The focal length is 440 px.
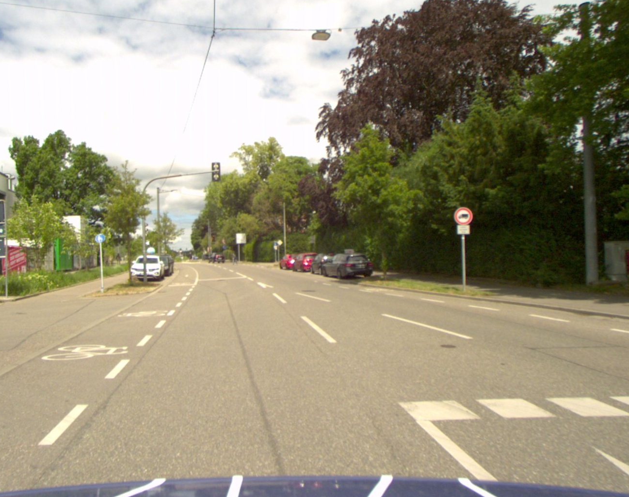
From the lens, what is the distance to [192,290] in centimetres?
1942

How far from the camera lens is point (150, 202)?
19903 mm

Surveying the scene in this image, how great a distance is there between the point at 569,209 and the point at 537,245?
1.48 m

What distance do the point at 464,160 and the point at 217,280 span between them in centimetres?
1493

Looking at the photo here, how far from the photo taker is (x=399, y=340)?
27.7 ft

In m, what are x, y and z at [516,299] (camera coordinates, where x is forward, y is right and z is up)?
(14.81, 5.93, -1.57)

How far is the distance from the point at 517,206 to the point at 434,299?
4348mm

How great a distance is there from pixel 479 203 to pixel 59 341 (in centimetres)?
1574

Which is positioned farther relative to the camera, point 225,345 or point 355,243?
point 355,243

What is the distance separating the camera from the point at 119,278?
1099 inches

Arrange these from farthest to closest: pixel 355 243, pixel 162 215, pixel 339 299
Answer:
pixel 162 215, pixel 355 243, pixel 339 299

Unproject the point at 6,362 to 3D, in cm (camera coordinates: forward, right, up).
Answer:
(634, -500, -185)

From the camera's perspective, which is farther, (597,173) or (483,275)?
(483,275)

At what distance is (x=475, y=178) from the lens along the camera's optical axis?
19.5 meters

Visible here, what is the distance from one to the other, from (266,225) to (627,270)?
56.2m

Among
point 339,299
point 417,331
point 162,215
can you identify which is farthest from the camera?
point 162,215

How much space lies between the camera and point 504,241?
18.9 meters

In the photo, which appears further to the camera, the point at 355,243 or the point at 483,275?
the point at 355,243

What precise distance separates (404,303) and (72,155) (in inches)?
2001

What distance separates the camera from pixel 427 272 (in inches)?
991

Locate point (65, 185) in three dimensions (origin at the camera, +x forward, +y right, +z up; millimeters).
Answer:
(46167, -28575, 7145)

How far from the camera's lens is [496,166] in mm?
18055

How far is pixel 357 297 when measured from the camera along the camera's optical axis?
51.7ft
